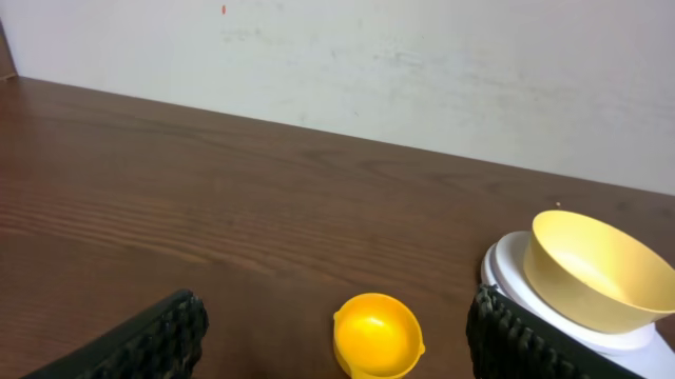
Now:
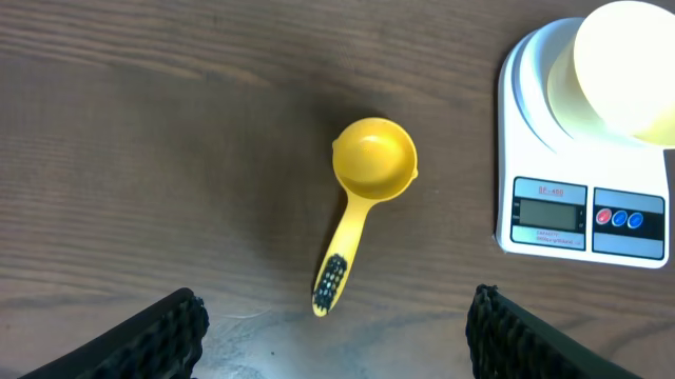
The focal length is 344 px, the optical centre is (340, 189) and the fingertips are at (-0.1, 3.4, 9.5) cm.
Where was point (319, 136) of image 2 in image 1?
[317, 317]
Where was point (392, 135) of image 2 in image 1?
[394, 311]
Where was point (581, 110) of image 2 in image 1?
[561, 281]
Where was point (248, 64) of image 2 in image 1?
[253, 255]
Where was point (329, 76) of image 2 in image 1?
[327, 268]
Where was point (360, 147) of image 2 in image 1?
[361, 330]
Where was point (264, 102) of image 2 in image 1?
[266, 286]
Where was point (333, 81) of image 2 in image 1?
[331, 273]
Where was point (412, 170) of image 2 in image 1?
[418, 345]
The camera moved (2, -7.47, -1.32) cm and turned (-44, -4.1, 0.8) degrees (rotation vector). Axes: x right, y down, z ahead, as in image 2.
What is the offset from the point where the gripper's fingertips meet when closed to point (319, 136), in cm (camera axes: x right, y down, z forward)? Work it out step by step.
Same point in image 1: (317, 317)
Lens distortion: small
Without the rotation = (317, 317) rotated by (44, 4.1, -0.8) degrees = (343, 39)
Disparity in y = 39 − 136 = -97 px
Pixels from centre = 39 − 189 = -150 px
Depth = (focal length × move down − pixels from centre × move ahead) / disparity = (344 × (-7.47) − (-150) × (-1.32)) / (-97) = (-2569.68 − 198) / (-97) = -2767.68 / (-97) = 28.5 cm
Right of the camera = (x − centre x) × depth / focal length = (319 − 340) × 28.5 / 344 = -1.7 cm
Down from the camera = (y − centre y) × depth / focal length = (136 − 189) × 28.5 / 344 = -4.4 cm
From the fingertips = (right, down, depth) − fingertips = (-1.7, -4.4, 28.5) − (-0.1, 3.4, 9.5) = (-1.6, -7.8, 19.0) cm
If I closed now, would that point be between the fingertips? no
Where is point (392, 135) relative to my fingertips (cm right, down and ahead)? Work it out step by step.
Same point in image 1: (394, 311)
Lens distortion: small
Without the rotation = (394, 311) rotated by (44, 4.1, -0.8) degrees = (423, 31)
Disparity in y = 31 − 135 = -104 px
Pixels from centre = 31 − 189 = -158 px
Depth = (focal length × move down − pixels from centre × move ahead) / disparity = (344 × (-7.47) − (-158) × (-1.32)) / (-104) = (-2569.68 − 208.56) / (-104) = -2778.24 / (-104) = 26.7 cm
Right of the camera = (x − centre x) × depth / focal length = (392 − 340) × 26.7 / 344 = 4.0 cm
Down from the camera = (y − centre y) × depth / focal length = (135 − 189) × 26.7 / 344 = -4.2 cm
From the fingertips = (right, down, depth) − fingertips = (4.0, -4.2, 26.7) − (-0.1, 3.4, 9.5) = (4.1, -7.6, 17.2) cm
If I closed now, would that point be between the fingertips? no
